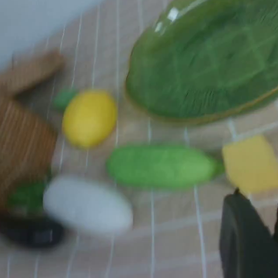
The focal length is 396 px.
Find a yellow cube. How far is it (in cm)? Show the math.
Location: (251, 164)
Edges: (244, 139), (260, 192)
Apparent size = sqrt((260 - 244)**2 + (192 - 139)**2) = 55 px
Actual size ~ 4.6 cm
Depth = focal length * actual size / apparent size = 396 * 4.6 / 55 = 33.1 cm
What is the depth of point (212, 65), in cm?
45.1
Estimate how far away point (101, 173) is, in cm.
45.5
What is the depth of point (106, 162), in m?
0.41
